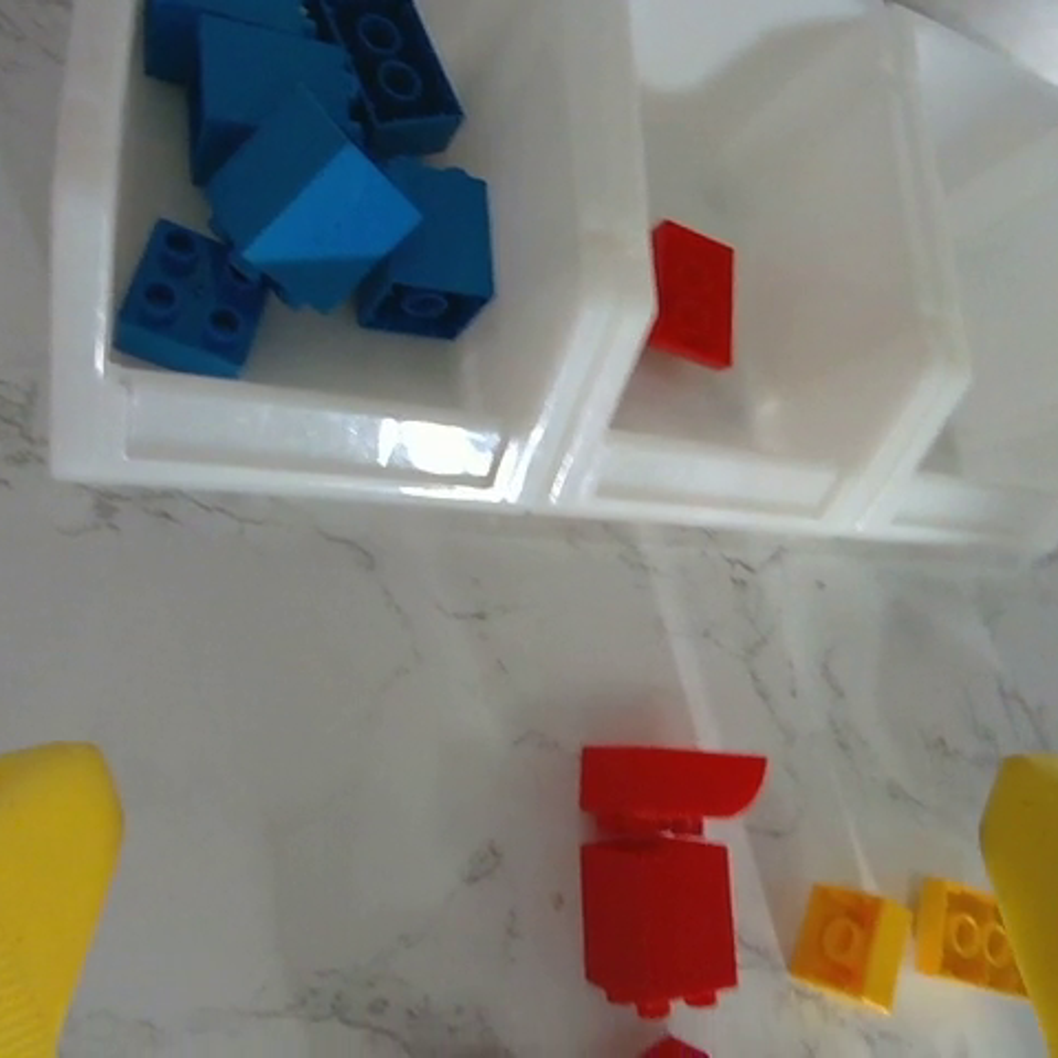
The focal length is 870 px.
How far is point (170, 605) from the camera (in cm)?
22.2
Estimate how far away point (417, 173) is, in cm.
24.5
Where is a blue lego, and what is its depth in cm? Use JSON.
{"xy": [188, 318], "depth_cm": 21.6}
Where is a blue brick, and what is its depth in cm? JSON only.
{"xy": [307, 210], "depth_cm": 21.0}
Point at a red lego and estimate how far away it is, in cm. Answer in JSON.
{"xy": [693, 265], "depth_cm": 29.8}
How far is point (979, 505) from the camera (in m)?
0.324
